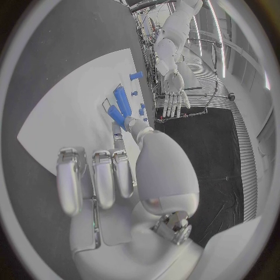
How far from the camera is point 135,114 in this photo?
295 millimetres

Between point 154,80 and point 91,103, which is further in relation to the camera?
point 154,80

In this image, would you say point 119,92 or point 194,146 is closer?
point 119,92

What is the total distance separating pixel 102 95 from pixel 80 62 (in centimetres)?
6.9

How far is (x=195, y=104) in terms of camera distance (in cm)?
82.0

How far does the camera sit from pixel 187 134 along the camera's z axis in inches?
36.70

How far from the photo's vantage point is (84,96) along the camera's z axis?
0.11m

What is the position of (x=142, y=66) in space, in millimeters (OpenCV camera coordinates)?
(28, -369, 413)

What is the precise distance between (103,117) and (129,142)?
0.405ft

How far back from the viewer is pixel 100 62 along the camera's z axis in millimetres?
128

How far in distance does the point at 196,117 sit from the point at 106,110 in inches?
46.54

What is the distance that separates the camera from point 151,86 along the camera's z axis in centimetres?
61.7

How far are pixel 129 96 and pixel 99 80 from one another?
0.12m

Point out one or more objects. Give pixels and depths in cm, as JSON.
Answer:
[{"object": "board", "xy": [69, 116], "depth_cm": 8.6}, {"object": "block", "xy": [123, 95], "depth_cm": 16.3}]

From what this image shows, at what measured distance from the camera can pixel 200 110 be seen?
79.8 centimetres

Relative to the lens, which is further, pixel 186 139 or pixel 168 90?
pixel 186 139

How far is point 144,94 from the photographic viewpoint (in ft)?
1.44

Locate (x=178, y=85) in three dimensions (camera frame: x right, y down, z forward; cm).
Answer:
(16.9, -17.8, 27.3)
